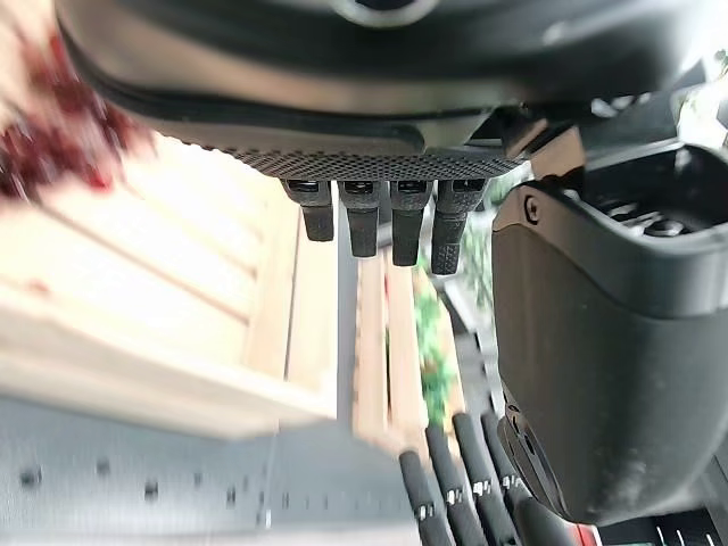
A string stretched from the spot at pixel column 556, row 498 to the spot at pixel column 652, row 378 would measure 53 millimeters.
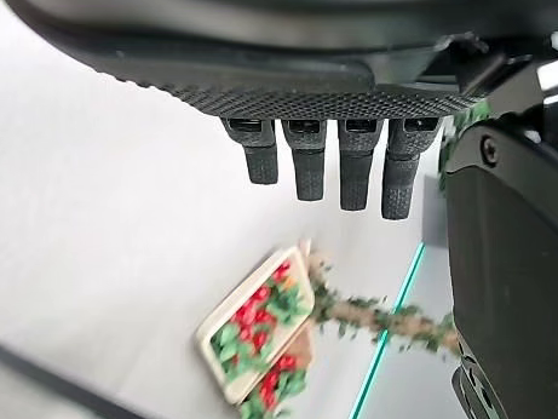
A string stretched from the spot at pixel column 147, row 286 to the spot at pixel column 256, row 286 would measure 374 millimeters.
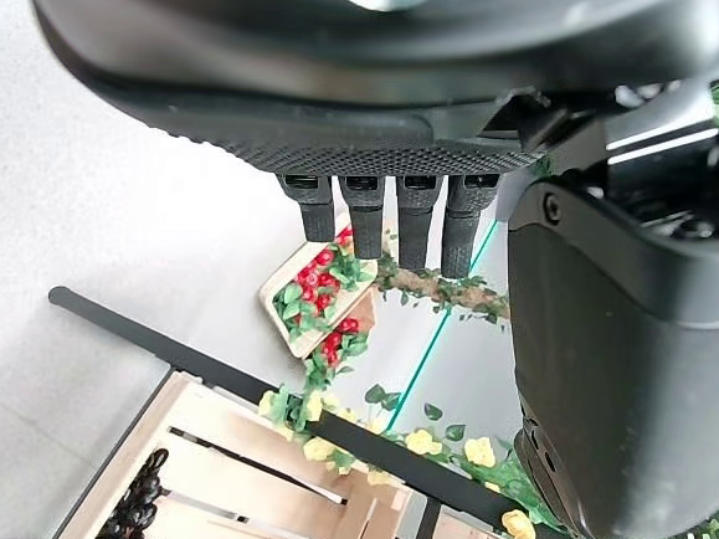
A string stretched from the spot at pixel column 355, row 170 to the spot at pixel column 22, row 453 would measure 887 millimeters.
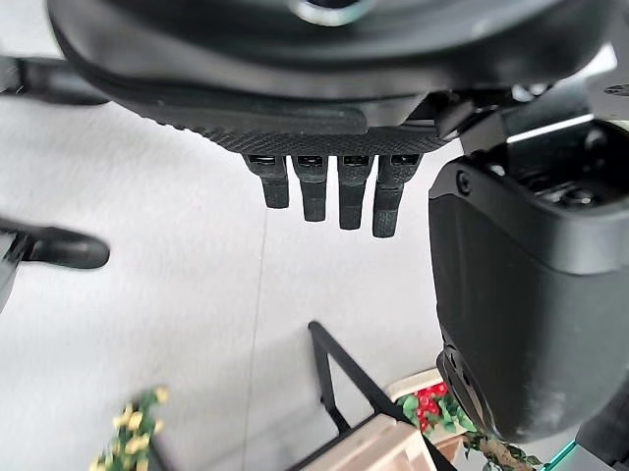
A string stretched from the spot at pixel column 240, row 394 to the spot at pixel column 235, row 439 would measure 135 millimeters.
